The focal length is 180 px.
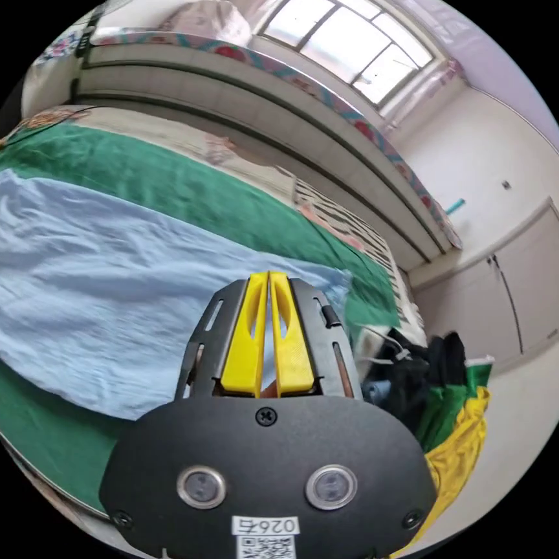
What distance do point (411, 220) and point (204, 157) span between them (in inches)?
96.42

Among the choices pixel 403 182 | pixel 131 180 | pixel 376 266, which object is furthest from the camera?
pixel 403 182

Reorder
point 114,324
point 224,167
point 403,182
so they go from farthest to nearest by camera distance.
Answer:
point 403,182 → point 224,167 → point 114,324

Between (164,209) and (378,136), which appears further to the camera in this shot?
(378,136)

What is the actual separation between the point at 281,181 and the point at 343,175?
3.726ft

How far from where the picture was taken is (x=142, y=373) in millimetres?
264

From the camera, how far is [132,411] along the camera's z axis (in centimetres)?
21.8

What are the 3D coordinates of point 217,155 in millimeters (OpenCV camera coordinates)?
(-270, -550, 673)

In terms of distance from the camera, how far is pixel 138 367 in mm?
265

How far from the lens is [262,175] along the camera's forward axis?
766 mm

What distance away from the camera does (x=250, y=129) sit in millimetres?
1209

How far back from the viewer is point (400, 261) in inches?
108.55

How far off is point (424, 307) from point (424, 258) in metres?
0.845

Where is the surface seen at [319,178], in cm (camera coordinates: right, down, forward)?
(40.8, -101.3, 166.4)

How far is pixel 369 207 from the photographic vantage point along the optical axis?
6.276ft

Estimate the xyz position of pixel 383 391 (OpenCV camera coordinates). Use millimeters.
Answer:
(295, 312, 406)

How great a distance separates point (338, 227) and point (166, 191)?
0.800 m

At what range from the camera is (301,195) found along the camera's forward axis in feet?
2.833

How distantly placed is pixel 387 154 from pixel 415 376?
1825mm

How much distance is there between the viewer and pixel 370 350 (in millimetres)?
567

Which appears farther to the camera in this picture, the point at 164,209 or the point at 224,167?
the point at 224,167

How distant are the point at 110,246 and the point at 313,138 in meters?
1.646

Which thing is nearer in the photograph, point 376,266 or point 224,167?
point 224,167
